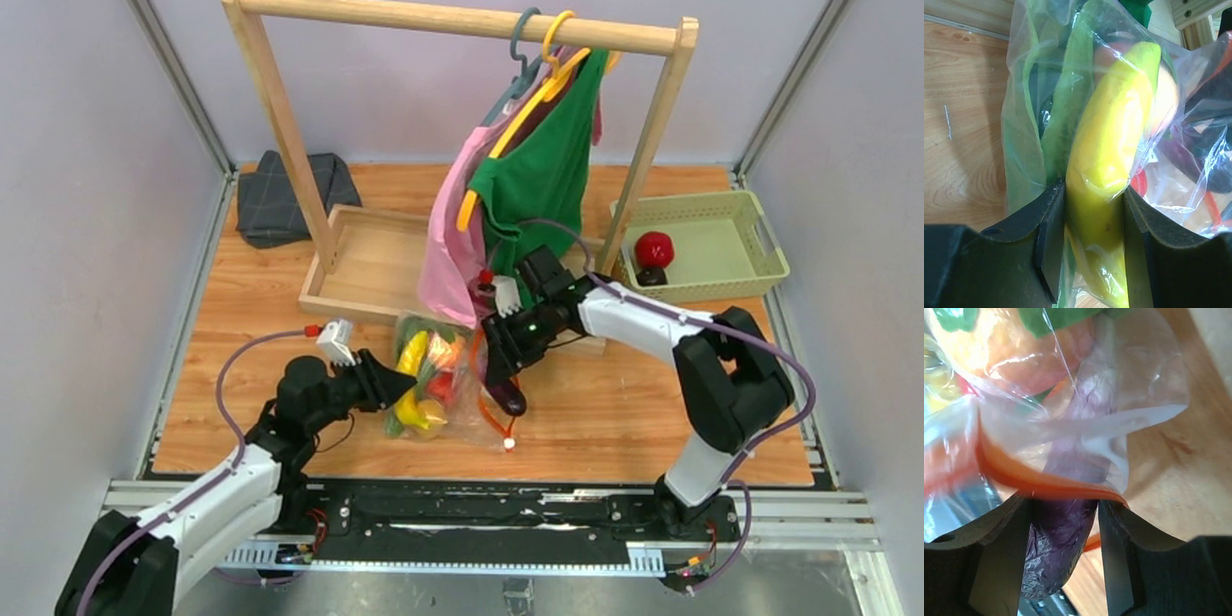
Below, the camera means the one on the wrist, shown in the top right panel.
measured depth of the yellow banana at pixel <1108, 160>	0.118 m
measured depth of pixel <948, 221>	0.155 m
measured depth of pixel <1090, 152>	0.118 m
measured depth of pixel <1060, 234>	0.117 m
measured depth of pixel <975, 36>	0.185 m
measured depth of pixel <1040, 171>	0.141 m
